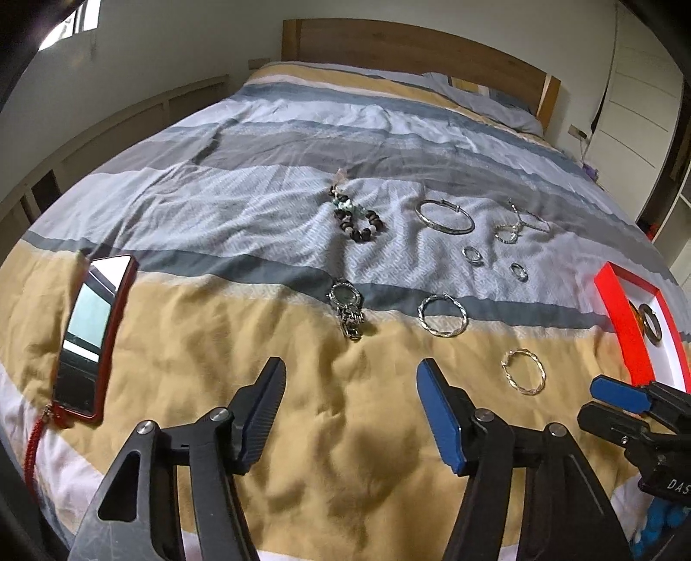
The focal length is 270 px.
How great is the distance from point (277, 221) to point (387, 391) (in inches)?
7.01

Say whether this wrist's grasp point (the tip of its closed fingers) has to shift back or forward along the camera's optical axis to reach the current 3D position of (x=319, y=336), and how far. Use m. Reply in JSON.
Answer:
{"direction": "forward", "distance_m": 0.038}

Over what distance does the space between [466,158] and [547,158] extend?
2.111 ft

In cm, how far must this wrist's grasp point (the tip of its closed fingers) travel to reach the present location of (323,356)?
3.4

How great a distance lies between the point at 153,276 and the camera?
18.7cm

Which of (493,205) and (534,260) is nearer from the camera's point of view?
(534,260)

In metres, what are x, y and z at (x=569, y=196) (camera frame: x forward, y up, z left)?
(0.455, 0.239, -0.536)

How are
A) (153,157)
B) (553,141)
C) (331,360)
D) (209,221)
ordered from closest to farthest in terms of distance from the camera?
(331,360)
(209,221)
(153,157)
(553,141)

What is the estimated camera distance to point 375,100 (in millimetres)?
798

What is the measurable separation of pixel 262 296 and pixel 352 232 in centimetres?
10.3

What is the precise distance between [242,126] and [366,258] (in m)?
0.473

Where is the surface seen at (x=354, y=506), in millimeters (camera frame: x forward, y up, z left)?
(107, -112, -2)

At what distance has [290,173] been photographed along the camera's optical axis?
12.00 inches

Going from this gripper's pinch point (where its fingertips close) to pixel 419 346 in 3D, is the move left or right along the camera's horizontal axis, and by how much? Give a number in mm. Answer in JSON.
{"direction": "right", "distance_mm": 45}

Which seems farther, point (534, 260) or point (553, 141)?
point (553, 141)

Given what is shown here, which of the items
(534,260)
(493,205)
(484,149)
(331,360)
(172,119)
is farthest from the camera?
(172,119)

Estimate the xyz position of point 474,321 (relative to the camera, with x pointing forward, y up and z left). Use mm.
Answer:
(192, -21, -96)

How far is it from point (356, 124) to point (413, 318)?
19.94 inches

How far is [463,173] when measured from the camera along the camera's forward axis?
0.381 metres

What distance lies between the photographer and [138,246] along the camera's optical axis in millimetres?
204

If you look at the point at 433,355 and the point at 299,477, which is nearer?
the point at 299,477

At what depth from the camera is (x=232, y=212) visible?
239 millimetres

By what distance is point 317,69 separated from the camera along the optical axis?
99.0 cm

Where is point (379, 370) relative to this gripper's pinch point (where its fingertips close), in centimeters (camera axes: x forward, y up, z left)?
(2.7, -1.2, -1.8)

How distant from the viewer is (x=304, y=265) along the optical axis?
0.203 meters

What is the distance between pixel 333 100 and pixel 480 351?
0.905 meters

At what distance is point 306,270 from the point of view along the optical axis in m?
0.200
